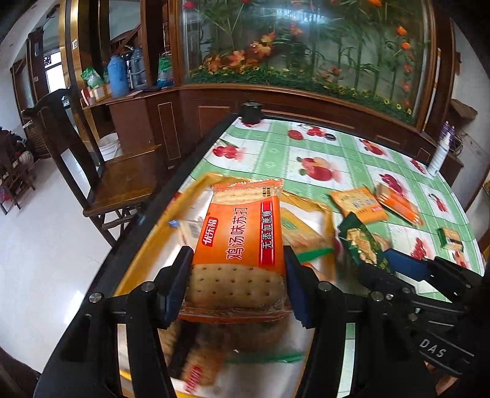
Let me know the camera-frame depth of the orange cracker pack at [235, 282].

Somewhere near 9.6 cm.

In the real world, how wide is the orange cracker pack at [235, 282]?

Just about 5.5 cm.

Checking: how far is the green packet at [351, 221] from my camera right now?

The green packet at [351, 221] sits about 15.1 cm away.

